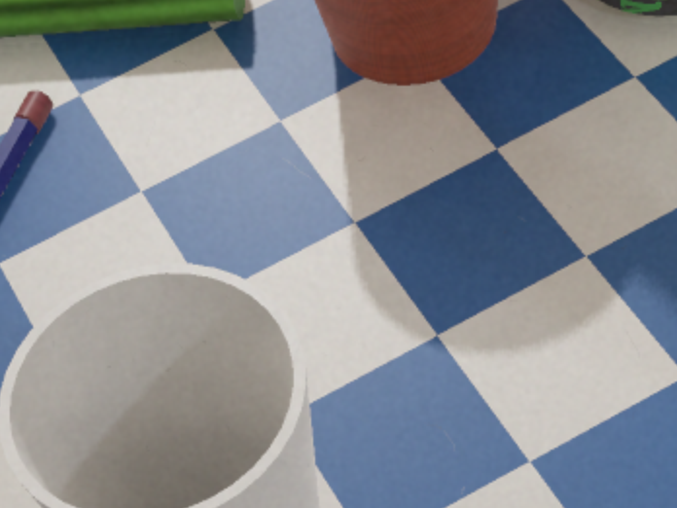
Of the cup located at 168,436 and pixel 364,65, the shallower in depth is the cup located at 168,436.
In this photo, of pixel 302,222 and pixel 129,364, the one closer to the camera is pixel 129,364.
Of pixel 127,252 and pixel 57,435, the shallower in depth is pixel 57,435.
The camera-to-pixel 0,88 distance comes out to 67 centimeters.
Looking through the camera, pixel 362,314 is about 59 centimeters away.
